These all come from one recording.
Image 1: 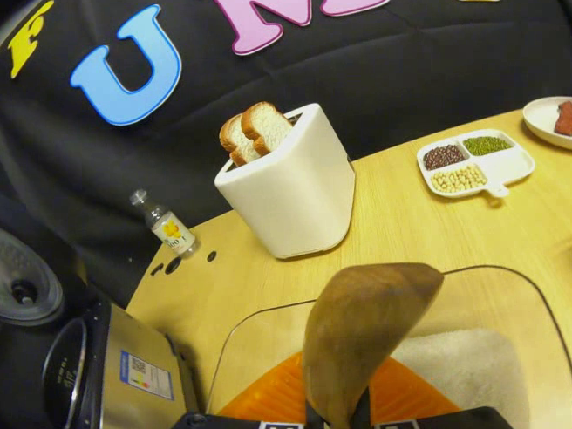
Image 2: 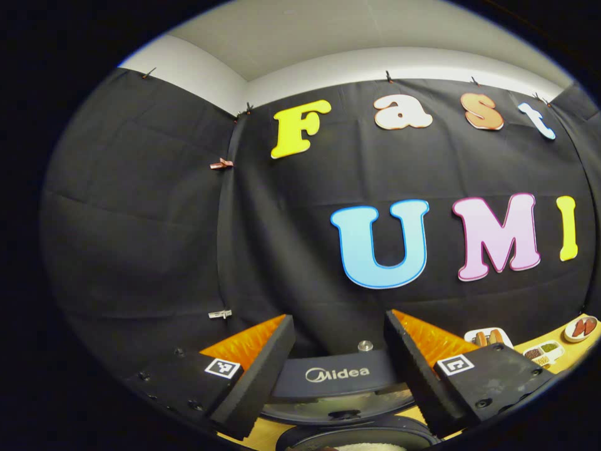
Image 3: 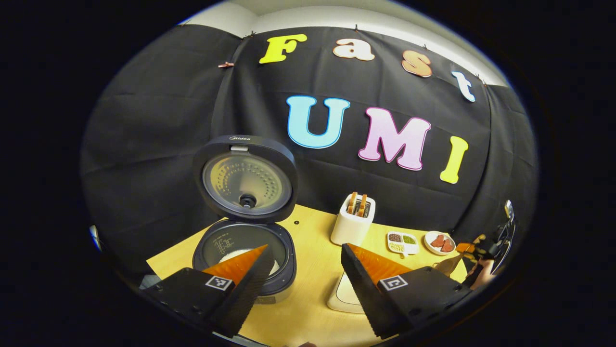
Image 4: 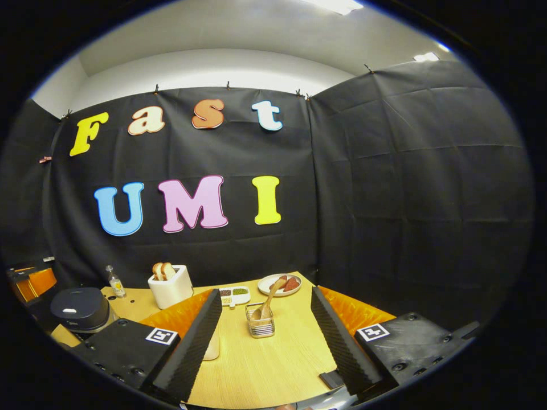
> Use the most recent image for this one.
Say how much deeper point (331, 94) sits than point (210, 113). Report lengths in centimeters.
15.7
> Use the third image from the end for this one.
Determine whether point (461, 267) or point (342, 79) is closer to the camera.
point (461, 267)
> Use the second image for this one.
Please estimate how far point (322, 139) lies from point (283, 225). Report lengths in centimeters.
44.2
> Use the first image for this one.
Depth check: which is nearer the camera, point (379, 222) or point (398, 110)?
point (379, 222)
